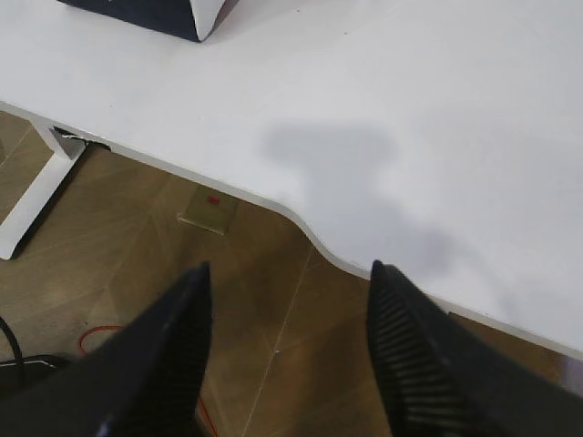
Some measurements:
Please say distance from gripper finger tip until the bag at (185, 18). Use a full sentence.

The separation between the fingertips and the bag at (185, 18) measures 30.9 centimeters.

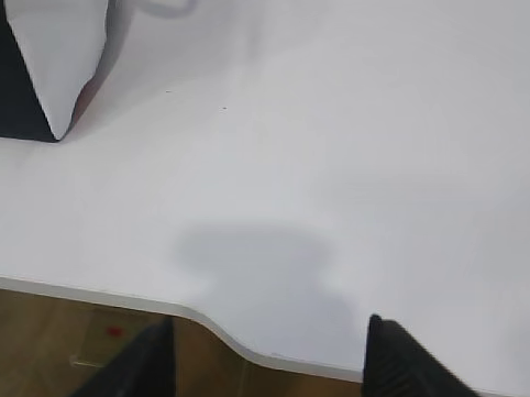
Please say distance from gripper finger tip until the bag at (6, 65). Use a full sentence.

The separation between the fingertips and the bag at (6, 65) measures 31.2 centimeters.

